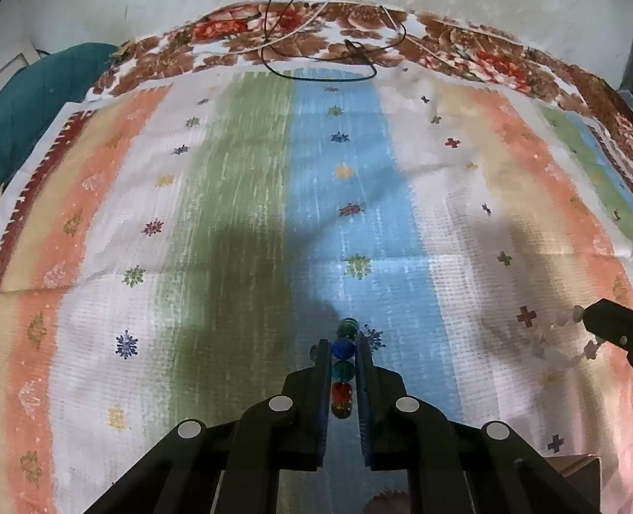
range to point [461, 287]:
21.7 cm
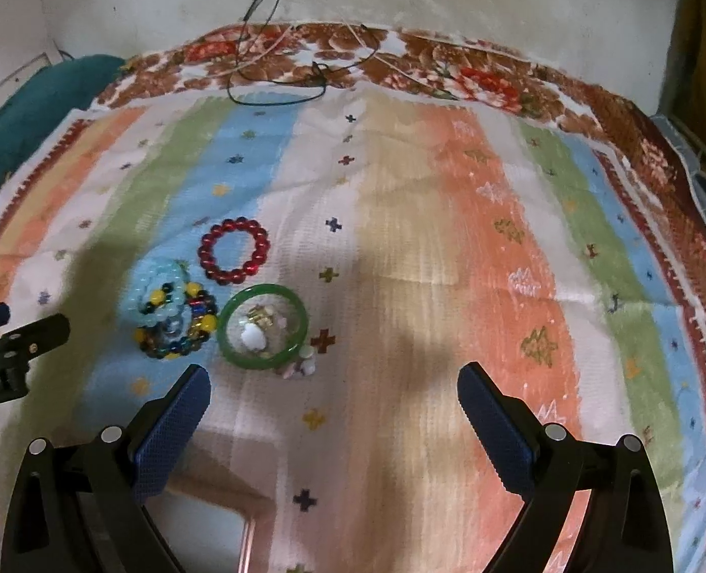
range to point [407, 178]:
35.0 cm
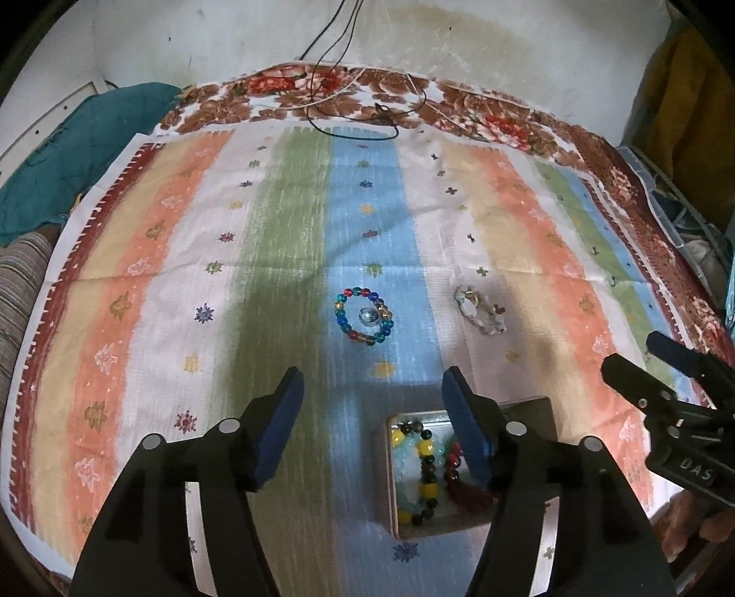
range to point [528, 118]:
69.7 cm
